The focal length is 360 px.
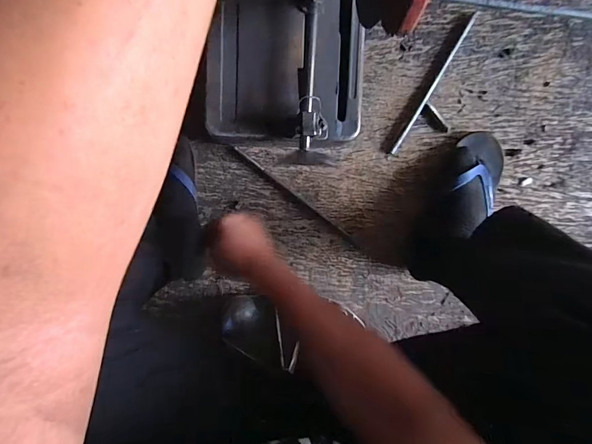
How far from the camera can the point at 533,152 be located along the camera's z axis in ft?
2.205

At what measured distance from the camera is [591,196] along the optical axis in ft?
2.263

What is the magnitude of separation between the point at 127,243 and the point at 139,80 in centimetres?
6.0

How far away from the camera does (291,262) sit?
67.3cm

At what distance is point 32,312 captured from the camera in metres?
0.103

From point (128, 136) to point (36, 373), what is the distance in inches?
3.04

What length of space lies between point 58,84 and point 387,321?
0.690m

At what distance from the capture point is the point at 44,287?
10.3 cm

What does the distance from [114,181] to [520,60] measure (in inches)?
29.50

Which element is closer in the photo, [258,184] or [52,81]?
[52,81]

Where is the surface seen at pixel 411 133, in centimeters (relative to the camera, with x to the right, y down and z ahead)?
(20.6, -16.0, 65.6)

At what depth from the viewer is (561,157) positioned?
672 mm

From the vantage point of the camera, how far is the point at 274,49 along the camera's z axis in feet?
1.821

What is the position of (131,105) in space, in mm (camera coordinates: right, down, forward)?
(-52, -37, 108)

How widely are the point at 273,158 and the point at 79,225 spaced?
0.552m

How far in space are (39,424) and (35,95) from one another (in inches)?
3.76

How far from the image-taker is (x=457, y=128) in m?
0.653

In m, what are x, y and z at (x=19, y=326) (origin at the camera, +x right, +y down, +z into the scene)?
(-0.081, 0.031, 0.101)

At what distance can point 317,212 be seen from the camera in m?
0.665

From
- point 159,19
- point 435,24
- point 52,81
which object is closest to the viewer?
point 52,81

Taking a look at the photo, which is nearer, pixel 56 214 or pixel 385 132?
pixel 56 214

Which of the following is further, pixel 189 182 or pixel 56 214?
pixel 189 182

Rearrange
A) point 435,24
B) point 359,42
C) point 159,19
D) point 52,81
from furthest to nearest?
point 435,24
point 359,42
point 159,19
point 52,81
